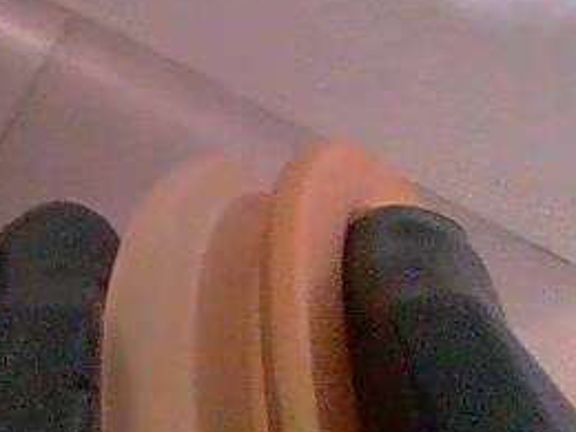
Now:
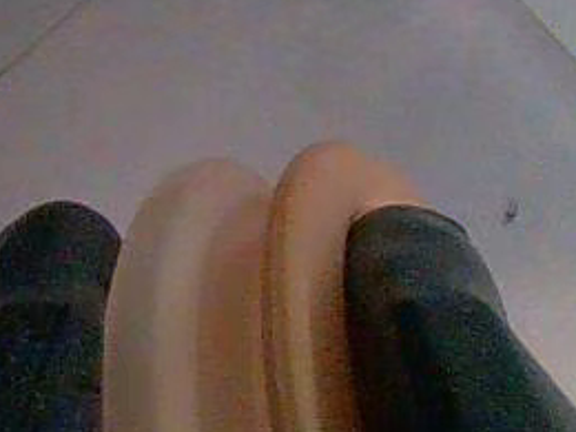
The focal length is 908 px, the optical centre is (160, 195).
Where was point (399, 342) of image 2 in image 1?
on the gripper
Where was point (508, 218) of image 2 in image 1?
hidden
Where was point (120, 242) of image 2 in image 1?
on the gripper
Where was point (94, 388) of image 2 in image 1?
on the gripper
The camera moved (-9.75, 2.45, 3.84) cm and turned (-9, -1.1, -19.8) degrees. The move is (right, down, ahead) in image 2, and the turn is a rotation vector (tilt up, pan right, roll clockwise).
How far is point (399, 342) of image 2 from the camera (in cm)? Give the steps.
Match in image 1: it moves with the camera, so can't triangulate
Depth by eye: about 7.1 cm
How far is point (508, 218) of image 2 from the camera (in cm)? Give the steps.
Match in image 1: hidden, so can't triangulate
Depth by eye: about 61.6 cm
